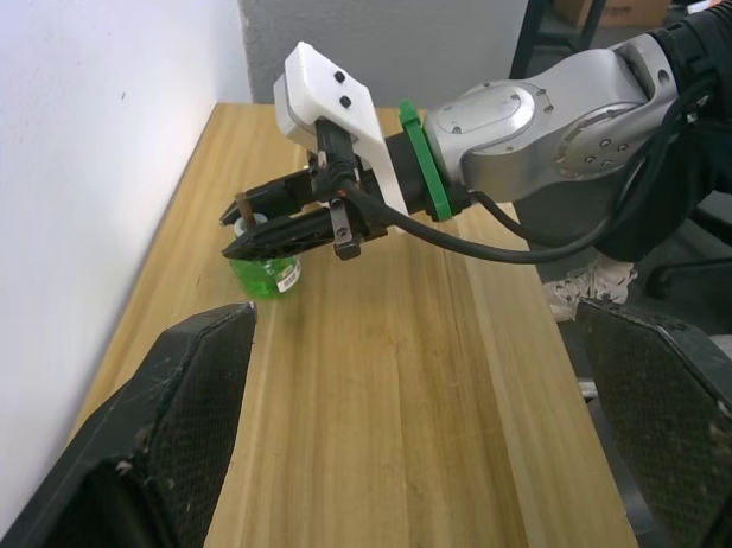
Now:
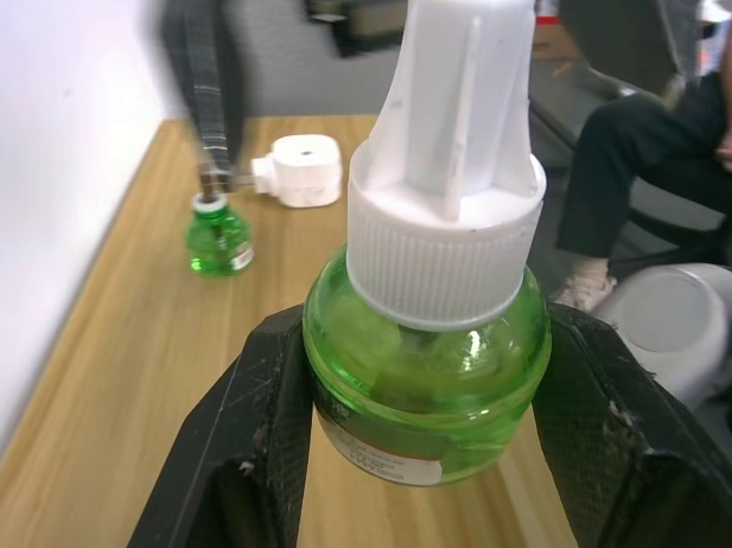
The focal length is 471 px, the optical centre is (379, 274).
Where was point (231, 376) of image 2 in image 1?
on the gripper
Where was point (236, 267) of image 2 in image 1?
[280, 290]
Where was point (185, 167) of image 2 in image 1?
[236, 161]
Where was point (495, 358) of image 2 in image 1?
moved
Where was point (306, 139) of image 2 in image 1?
hidden
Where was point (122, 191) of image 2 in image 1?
[173, 186]
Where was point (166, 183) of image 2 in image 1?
[216, 179]
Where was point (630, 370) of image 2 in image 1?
on the gripper
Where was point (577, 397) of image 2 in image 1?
on the gripper
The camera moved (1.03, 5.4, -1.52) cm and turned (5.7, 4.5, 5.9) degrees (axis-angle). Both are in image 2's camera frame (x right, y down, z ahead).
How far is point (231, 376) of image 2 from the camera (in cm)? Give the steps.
In image 1: it moves with the camera, so can't triangulate
Depth ≈ 6.8 cm
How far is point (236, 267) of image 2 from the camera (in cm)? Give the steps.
In image 1: (280, 290)
Lens distortion: small
With the camera's turn undone = (280, 290) rotated by (-5.7, -4.5, -5.9) degrees = (244, 350)
Disparity in y = 350 − 267 = 83 px
Pixels from centre = 350 − 274 = 76 px
Depth = (focal length × move down − pixels from centre × move ahead) ÷ disparity = (471 × 5.4 − 76 × (-1.52)) ÷ 83 = (2543.4 − (-115.52)) ÷ 83 = 2658.92 ÷ 83 = 32.0 cm
